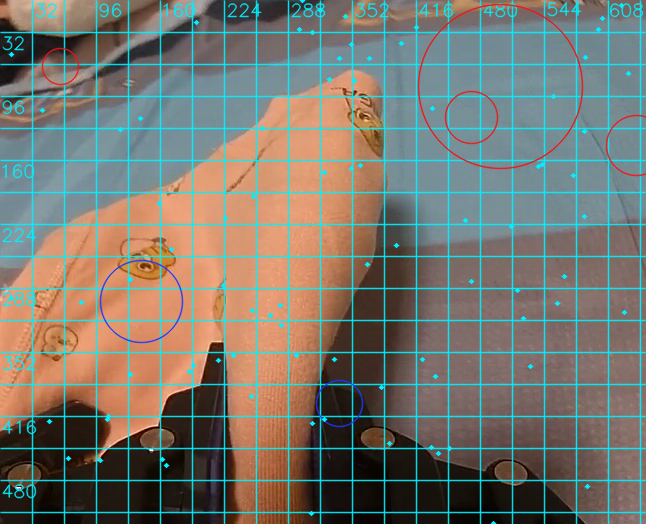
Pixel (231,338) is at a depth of 10.1 centimeters.
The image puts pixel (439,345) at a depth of 19.1 centimeters.
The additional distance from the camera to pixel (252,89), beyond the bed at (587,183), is 16.6 centimeters.
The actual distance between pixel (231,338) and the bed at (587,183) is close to 22.2 centimeters.
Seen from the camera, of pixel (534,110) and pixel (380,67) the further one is pixel (380,67).
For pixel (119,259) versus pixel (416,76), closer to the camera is pixel (119,259).
